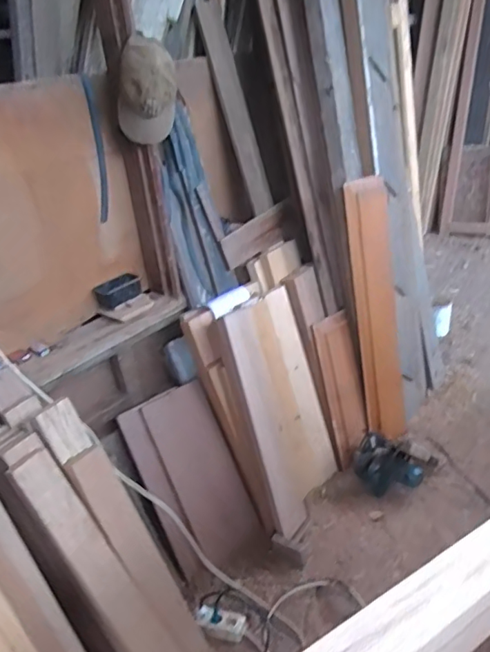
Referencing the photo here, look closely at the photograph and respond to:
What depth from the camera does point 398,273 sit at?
2.008 m

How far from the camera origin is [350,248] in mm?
1802

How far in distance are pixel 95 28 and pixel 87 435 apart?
1.138 m

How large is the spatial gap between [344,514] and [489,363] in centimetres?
123.1

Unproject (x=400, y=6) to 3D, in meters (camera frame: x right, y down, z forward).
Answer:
(0.565, -1.160, 1.861)

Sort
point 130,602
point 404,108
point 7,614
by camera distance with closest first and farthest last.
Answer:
point 7,614, point 130,602, point 404,108

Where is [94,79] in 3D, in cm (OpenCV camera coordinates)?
(-43.5, -71.4, 148.5)

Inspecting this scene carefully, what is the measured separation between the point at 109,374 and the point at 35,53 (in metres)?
0.943

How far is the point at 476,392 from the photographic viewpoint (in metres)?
2.323

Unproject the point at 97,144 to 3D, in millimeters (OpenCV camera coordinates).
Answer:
(-430, -531, 1498)

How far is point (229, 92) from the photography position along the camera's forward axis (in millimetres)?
1786

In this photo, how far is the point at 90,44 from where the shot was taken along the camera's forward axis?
1.493 meters

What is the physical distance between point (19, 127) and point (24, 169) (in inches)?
4.26

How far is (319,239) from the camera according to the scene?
6.131 feet

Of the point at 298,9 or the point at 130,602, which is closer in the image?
the point at 130,602

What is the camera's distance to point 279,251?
1851mm

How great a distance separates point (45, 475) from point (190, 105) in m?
1.275

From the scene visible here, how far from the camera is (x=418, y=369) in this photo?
2255mm

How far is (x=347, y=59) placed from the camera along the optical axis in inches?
65.50

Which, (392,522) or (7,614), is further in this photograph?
(392,522)

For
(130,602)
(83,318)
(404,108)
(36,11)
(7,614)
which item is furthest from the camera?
(404,108)

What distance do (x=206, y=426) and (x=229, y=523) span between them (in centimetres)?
32.2
